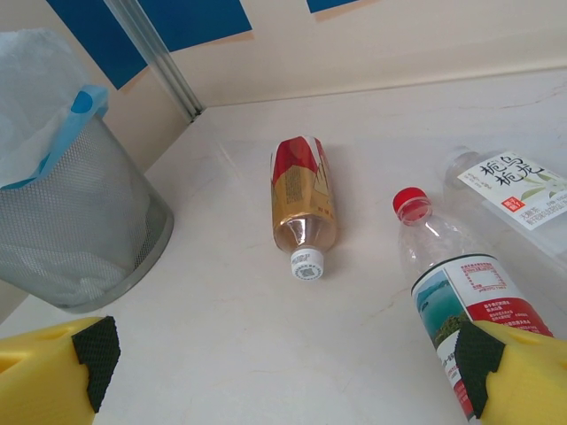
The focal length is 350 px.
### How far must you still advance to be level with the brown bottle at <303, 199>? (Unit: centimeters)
25

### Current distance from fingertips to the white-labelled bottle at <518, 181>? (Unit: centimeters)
27

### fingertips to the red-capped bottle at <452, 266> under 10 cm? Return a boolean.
False

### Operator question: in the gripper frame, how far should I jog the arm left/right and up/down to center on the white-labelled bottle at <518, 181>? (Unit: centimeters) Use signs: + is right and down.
19, 3

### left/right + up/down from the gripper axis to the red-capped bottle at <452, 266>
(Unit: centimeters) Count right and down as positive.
12, 7

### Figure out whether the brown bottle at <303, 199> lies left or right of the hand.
right

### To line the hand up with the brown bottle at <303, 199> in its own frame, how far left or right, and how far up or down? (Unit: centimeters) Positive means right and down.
2, 7

